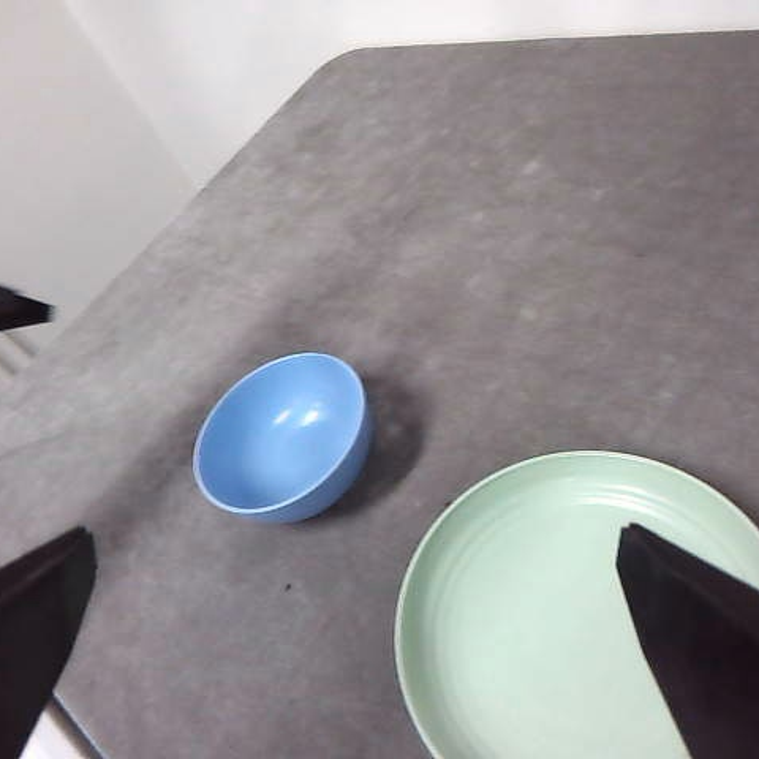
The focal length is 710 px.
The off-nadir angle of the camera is 46 degrees.
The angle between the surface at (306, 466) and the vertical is 88 degrees.
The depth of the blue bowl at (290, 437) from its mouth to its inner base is 52 millimetres.
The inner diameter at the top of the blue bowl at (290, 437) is 129 millimetres.
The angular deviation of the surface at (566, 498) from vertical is 62 degrees.
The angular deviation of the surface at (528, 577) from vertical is 82 degrees.
